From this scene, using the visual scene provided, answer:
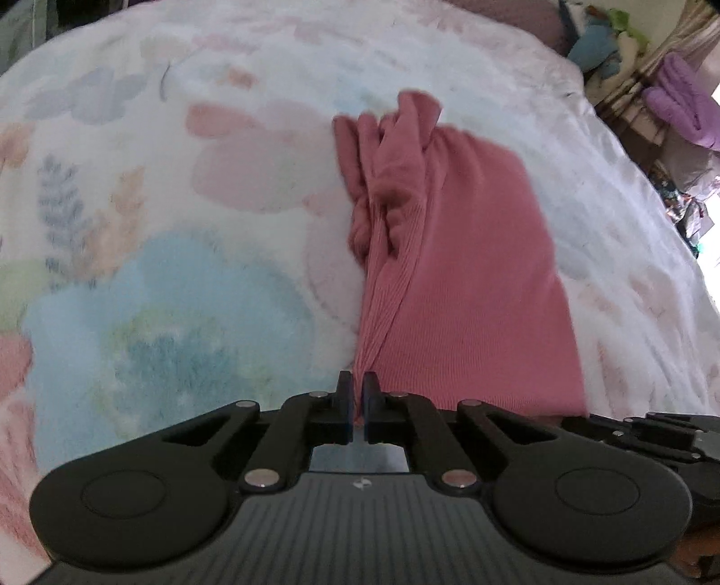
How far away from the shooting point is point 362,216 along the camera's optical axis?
216 mm

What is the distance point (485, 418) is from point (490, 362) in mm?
95

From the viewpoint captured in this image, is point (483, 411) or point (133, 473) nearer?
point (133, 473)

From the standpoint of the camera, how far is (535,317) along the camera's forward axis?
0.641 feet

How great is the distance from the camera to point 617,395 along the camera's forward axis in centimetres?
22.9

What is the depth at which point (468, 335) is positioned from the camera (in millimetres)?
178

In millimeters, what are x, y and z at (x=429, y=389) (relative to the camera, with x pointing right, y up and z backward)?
(35, -44, -161)

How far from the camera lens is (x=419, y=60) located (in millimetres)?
578

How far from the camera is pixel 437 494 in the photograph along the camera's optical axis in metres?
0.06

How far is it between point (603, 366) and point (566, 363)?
102mm

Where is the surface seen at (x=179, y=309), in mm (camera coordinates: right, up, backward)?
(-93, -4, -156)

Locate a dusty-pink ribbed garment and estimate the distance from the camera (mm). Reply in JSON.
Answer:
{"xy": [459, 279], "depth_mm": 192}

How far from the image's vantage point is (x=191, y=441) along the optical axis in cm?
7.6

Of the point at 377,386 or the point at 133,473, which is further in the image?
the point at 377,386

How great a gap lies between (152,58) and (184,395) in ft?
1.49

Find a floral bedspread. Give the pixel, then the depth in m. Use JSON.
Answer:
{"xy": [158, 203], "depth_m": 0.187}

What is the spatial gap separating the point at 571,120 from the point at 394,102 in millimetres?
777

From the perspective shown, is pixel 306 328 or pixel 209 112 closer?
pixel 306 328

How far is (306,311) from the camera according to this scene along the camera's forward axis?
179mm
